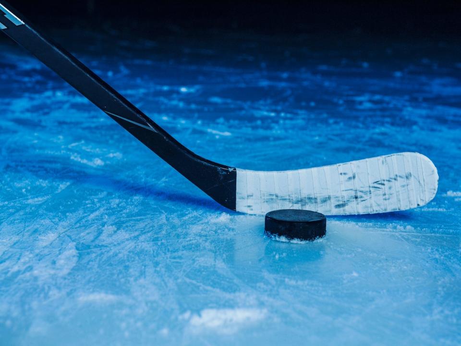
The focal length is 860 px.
1. I'd like the distance from the camera to pixel column 133, row 233. Use mm. No need to be exact.
1085 mm
2. I'd like the distance from the camera to the white tape on blade. Use mm. No need to be exact.
1138 mm
3. I'd like the distance from the camera to the black hockey puck. Use mm. No need to be exact.
1045 mm
4. I'd like the distance from the camera to pixel column 109, row 279. Use mm. No need to be exact.
956 mm
5. I'd like the distance from the camera to pixel column 205, row 227. Use mm. No need to be exact.
1114 mm
